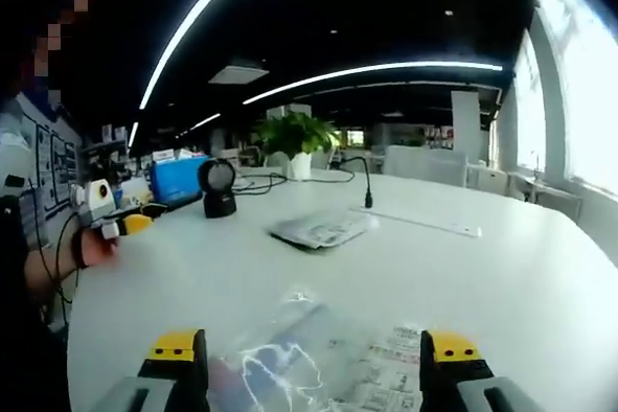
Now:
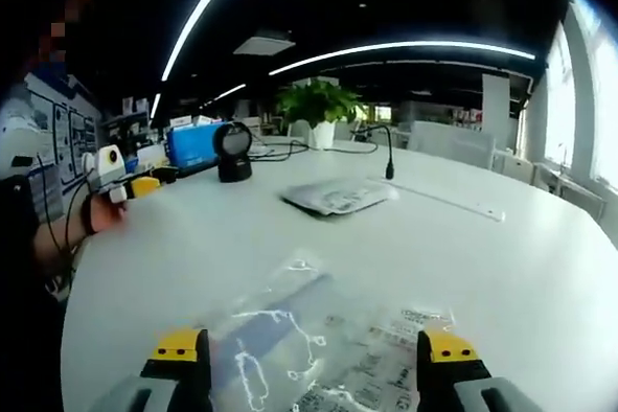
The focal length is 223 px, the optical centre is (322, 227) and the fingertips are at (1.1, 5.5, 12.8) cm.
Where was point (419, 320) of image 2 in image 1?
[411, 336]
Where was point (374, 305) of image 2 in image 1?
[370, 327]
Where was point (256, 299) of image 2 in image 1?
[257, 336]
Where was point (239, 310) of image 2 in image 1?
[242, 347]
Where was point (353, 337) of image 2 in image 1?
[356, 355]
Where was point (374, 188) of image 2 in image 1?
[357, 219]
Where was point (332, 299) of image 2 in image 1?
[330, 326]
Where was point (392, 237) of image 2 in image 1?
[378, 265]
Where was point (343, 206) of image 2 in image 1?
[329, 239]
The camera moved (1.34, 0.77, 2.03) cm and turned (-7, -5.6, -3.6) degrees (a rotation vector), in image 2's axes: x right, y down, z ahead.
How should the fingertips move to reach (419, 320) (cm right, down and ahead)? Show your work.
Match in image 1: (411, 336)
Lens distortion: too large to triangulate
Depth: about 14.3 cm
Right of the camera: about 7.2 cm
Down from the camera: about 6.9 cm
Offset = (right, down, depth) - fingertips = (7.2, 6.9, 14.3) - (1.1, 5.5, 12.8) = (6.1, 1.4, 1.5) cm
Would the fingertips close on that exact spot? no
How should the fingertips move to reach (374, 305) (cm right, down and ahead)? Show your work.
Match in image 1: (370, 327)
Lens distortion: too large to triangulate
Depth: about 16.0 cm
Right of the camera: about 4.1 cm
Down from the camera: about 6.0 cm
Offset = (right, down, depth) - fingertips = (4.1, 6.0, 16.0) - (1.1, 5.5, 12.8) = (3.0, 0.5, 3.2) cm
Would the fingertips close on that exact spot? no
